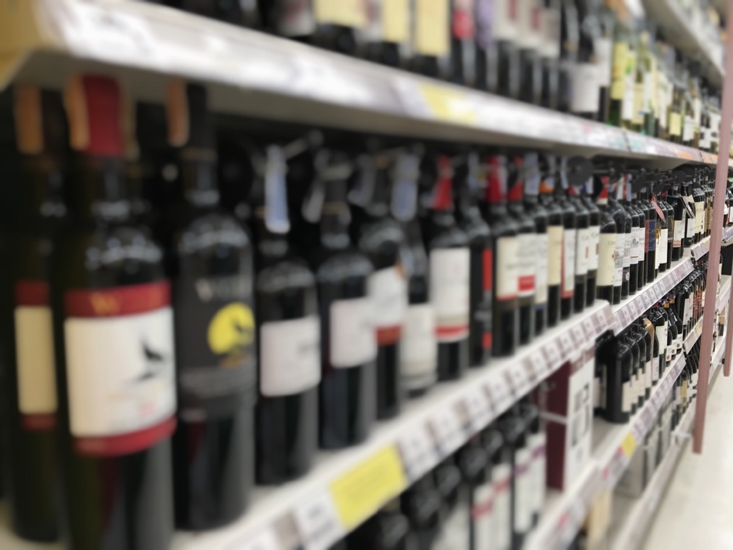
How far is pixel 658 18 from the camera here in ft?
7.58

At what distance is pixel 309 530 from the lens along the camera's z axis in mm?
632

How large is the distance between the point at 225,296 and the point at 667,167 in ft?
10.0

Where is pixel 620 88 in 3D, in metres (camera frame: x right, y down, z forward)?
(0.78, -0.57, 1.77)

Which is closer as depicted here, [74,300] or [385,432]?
[74,300]

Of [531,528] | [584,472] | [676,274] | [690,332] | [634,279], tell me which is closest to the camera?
[531,528]

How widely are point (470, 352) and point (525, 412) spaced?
0.28 meters

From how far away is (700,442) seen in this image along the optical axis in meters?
2.76

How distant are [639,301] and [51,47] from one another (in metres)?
2.01

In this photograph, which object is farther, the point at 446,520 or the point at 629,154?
the point at 629,154

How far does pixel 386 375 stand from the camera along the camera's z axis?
0.87m

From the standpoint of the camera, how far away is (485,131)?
1096 mm

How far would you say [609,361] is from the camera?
205cm

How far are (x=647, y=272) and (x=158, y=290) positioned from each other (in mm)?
2180

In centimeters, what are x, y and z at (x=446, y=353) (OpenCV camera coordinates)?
(14, 14, 104)

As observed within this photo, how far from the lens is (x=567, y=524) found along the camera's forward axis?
1.37 meters

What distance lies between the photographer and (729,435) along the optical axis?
316cm

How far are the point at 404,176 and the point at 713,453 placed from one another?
9.50ft

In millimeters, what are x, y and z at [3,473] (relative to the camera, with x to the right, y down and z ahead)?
(-429, 236, 685)

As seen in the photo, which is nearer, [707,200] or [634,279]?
[634,279]

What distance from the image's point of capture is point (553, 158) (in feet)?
4.60

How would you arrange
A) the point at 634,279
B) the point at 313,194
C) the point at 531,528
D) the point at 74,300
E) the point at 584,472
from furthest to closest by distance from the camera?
1. the point at 634,279
2. the point at 584,472
3. the point at 531,528
4. the point at 313,194
5. the point at 74,300

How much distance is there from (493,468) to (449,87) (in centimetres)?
74
